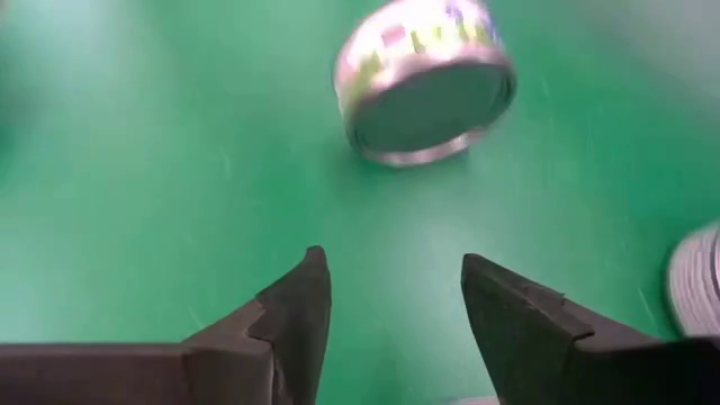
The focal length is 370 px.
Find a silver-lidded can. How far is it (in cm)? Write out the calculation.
Location: (423, 79)
Opposite edges: (339, 101), (506, 56)
Apparent span = sqrt((506 - 339)**2 + (101 - 56)**2) = 173 px
True span ~ 7.2 cm
Distance from the camera = focal length * true span / apparent span = 370 * 7.2 / 173 = 15.4 cm
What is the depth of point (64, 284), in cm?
18.6
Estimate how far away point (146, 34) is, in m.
0.262
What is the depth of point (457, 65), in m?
0.143
